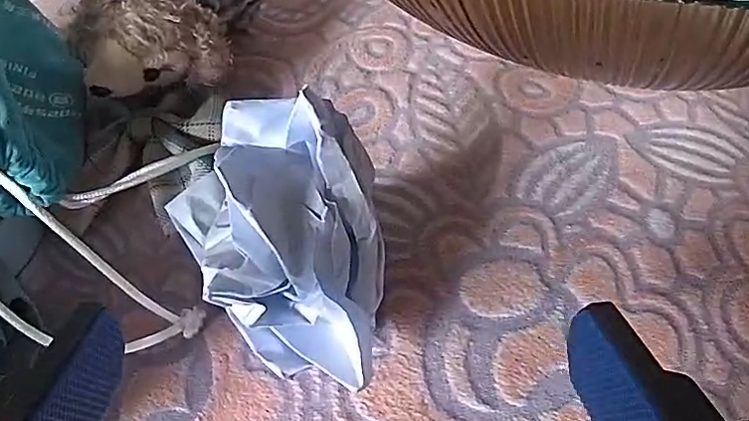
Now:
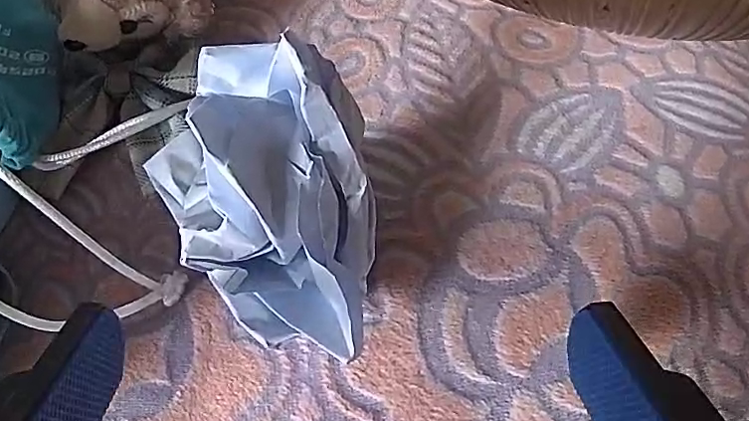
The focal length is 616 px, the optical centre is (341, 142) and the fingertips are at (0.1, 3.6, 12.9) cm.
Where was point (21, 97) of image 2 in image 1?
[48, 137]
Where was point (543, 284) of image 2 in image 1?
[540, 320]
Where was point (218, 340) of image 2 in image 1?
[235, 371]
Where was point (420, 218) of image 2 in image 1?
[425, 259]
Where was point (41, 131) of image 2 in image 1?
[68, 171]
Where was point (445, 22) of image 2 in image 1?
[450, 73]
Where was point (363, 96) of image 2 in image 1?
[373, 144]
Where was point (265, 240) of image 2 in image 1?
[282, 279]
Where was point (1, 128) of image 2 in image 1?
[31, 167]
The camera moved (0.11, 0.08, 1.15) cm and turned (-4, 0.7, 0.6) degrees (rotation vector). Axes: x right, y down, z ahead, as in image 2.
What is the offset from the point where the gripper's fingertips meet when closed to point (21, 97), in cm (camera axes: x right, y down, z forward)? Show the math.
Match in image 1: (48, 137)
Lens distortion: too large to triangulate
Estimated depth ≈ 17.2 cm
Right of the camera ≈ -9.9 cm
Down from the camera ≈ -1.4 cm
From the fingertips = (right, down, depth) - fingertips = (-9.9, -1.4, 17.2) - (0.1, 3.6, 12.9) = (-10.0, -5.0, 4.3) cm
Between the fingers? no
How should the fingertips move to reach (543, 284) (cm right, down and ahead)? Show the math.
Match in image 1: (540, 320)
Lens distortion: too large to triangulate
Estimated depth ≈ 13.4 cm
Right of the camera ≈ 4.7 cm
Down from the camera ≈ 3.3 cm
From the fingertips = (right, down, depth) - fingertips = (4.7, 3.3, 13.4) - (0.1, 3.6, 12.9) = (4.6, -0.3, 0.5) cm
Between the fingers? maybe
